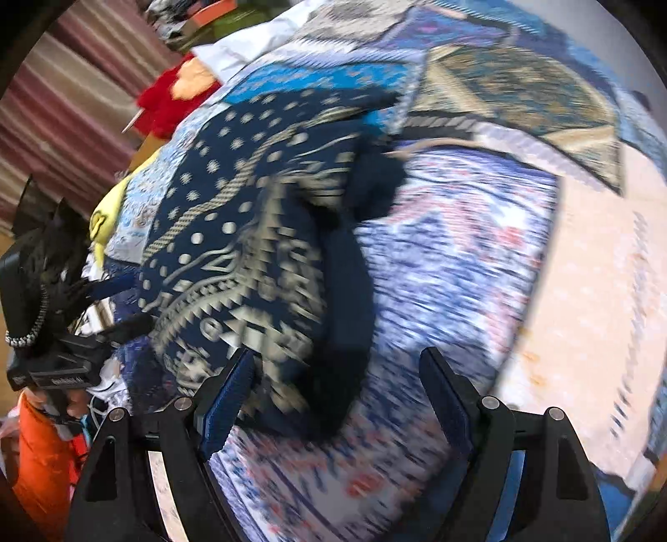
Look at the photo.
Q: Estimate the distance that separates pixel (184, 256) and the beige drawstring at (450, 141).
A: 0.209 m
Q: How far are pixel (467, 301) and pixel (455, 291) from each other?
A: 0.008 m
Q: Please compare the beige drawstring at (450, 141) and pixel (455, 291) and say which is nearer to the camera.
A: pixel (455, 291)
Q: I'd like the distance from the camera to pixel (184, 256).
A: 0.142 m
Q: Is it pixel (517, 378) or pixel (477, 233) that's farther from the camera?
A: pixel (477, 233)
